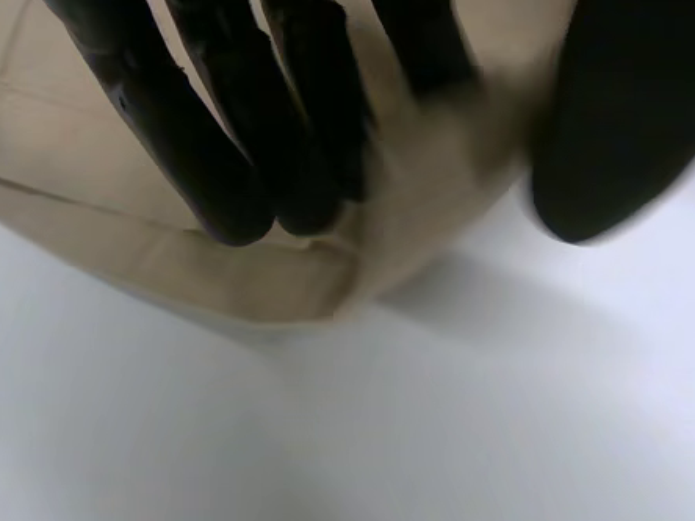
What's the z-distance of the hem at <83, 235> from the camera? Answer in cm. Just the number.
24.2

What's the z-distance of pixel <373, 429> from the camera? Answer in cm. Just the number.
19.9

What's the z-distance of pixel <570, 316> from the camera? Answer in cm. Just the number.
20.0

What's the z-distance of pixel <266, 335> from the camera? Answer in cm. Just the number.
21.6

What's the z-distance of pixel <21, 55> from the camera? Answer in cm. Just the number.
27.8

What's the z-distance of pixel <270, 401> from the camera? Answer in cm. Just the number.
20.7

